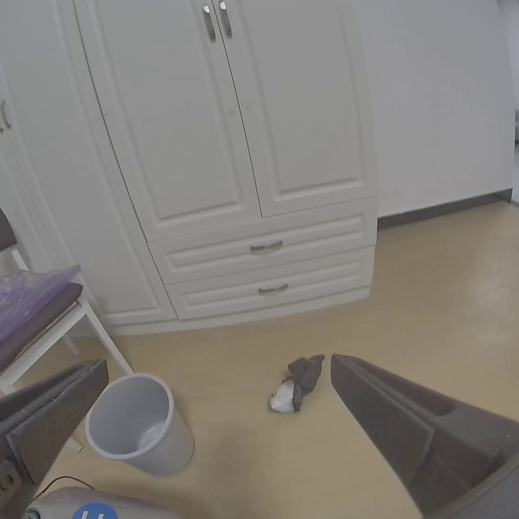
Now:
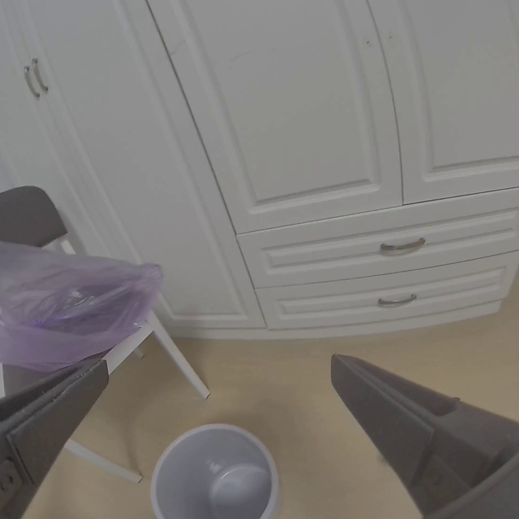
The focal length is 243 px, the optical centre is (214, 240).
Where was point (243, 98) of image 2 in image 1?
[150, 149]
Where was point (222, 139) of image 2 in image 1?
[136, 176]
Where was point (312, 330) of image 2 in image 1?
[214, 318]
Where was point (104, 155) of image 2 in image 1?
[51, 183]
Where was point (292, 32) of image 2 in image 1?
[182, 106]
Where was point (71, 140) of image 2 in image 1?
[26, 169]
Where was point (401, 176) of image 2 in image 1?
[258, 199]
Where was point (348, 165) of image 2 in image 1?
[219, 192]
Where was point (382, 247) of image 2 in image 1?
[251, 248]
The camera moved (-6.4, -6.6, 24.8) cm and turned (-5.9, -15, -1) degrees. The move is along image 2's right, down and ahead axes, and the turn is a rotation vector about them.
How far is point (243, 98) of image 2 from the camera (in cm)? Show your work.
In image 1: (150, 149)
Lens distortion: too large to triangulate
Depth by eye ≈ 44.1 cm
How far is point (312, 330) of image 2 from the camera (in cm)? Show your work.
In image 1: (214, 318)
Lens distortion: too large to triangulate
Depth by eye ≈ 73.0 cm
